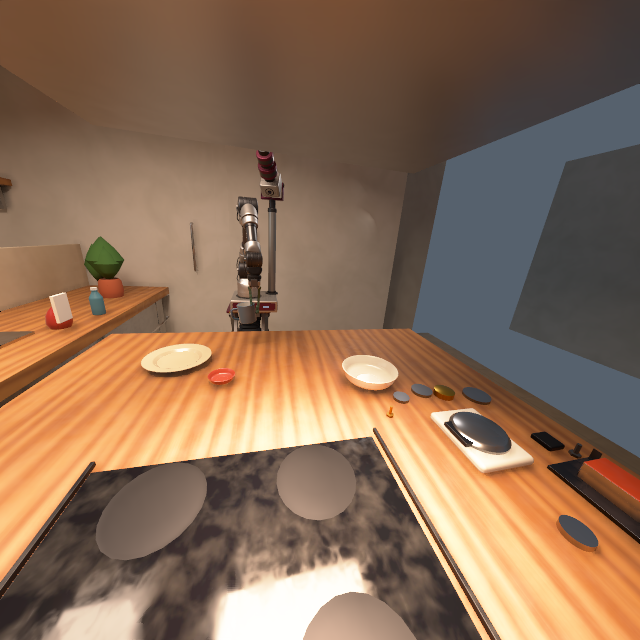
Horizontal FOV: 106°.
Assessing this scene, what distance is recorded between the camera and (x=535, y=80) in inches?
12.78

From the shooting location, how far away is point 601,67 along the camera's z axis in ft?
0.966

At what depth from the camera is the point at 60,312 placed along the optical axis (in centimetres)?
122.6

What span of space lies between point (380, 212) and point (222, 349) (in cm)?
234.4

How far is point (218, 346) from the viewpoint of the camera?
1.238 metres

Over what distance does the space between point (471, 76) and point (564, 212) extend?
5613 mm

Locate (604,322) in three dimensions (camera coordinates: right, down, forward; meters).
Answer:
(4.243, 0.037, 3.602)

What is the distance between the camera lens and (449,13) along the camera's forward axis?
0.241m

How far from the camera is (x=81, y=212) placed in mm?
2137

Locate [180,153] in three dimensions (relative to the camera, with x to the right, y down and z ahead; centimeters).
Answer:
(-124.5, -148.6, 215.6)

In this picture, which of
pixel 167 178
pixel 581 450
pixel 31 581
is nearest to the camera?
pixel 31 581

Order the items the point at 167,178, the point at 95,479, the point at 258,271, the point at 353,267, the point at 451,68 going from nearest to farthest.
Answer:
1. the point at 451,68
2. the point at 95,479
3. the point at 258,271
4. the point at 167,178
5. the point at 353,267

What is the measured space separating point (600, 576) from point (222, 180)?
116.33 inches

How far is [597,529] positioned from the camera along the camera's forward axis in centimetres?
52.8

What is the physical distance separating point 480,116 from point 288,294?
245.7 cm

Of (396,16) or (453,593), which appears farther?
(453,593)

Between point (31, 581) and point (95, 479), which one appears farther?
point (95, 479)

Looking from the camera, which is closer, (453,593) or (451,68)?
(451,68)

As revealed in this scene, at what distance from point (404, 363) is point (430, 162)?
851 mm

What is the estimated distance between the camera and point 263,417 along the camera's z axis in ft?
2.559

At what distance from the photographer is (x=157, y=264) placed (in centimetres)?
239.9

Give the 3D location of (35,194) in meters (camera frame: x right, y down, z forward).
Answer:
(-2.393, -1.055, 2.031)

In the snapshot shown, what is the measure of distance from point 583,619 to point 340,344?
3.546 ft
